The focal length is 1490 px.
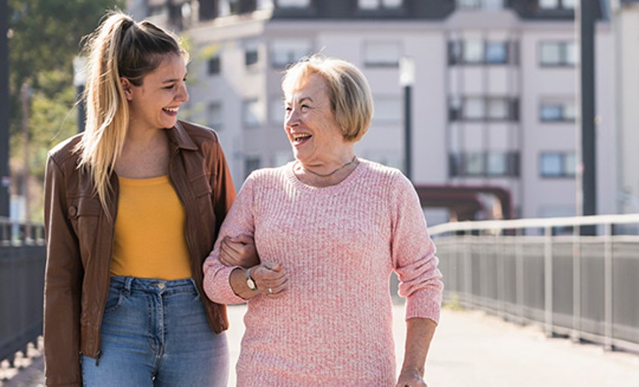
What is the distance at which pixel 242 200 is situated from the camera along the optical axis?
4.68 metres

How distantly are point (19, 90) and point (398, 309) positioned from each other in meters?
19.9

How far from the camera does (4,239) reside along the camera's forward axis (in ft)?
42.6

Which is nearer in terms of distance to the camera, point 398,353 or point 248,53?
point 398,353

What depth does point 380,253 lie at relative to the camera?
4469mm

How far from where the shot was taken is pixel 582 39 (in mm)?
17672

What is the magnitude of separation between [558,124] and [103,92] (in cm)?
6010

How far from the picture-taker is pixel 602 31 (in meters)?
63.2

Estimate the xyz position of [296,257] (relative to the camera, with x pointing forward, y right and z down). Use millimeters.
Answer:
(4477, -69, 192)

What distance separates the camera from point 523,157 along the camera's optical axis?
6388cm

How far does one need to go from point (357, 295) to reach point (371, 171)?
0.42m

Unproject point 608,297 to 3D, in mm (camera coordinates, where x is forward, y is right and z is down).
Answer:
(14469, 2811, 1015)

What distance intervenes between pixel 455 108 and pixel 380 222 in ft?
193

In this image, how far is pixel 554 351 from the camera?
14.9 metres

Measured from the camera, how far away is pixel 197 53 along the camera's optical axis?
181 feet

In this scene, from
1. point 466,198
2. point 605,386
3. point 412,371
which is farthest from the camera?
point 466,198

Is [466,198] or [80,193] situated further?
[466,198]

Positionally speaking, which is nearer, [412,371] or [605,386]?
[412,371]

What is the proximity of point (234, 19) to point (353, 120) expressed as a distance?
196 feet

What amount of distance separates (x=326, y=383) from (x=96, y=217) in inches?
37.1

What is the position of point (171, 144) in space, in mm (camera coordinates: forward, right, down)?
(4969, -495, -165)

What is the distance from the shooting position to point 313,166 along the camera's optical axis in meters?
4.61

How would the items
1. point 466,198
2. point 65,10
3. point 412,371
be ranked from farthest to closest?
point 466,198
point 65,10
point 412,371
